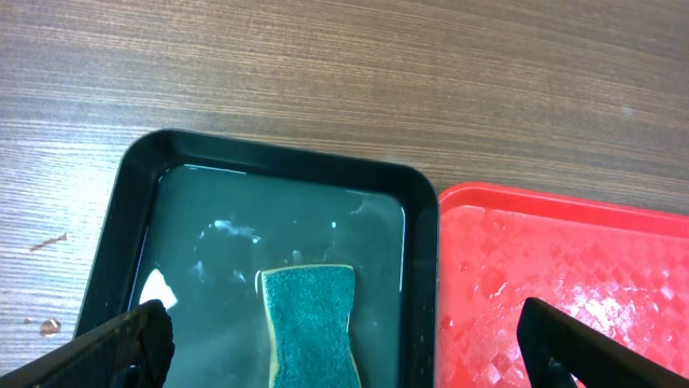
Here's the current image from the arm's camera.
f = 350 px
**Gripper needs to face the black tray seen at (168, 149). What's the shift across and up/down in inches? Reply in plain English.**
4.2 inches to the left and 0.1 inches up to line up with the black tray seen at (168, 149).

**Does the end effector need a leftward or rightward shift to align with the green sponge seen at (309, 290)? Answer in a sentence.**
That's left.

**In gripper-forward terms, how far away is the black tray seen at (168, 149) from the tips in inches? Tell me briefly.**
Approximately 5.2 inches.

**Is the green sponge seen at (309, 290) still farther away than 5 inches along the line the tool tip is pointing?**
No.

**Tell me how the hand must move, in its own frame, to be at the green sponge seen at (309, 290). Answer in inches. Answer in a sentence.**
Measured from the fingertips in the gripper's own frame, the green sponge seen at (309, 290) lies 0.8 inches to the left, 2.6 inches down and 3.4 inches forward.

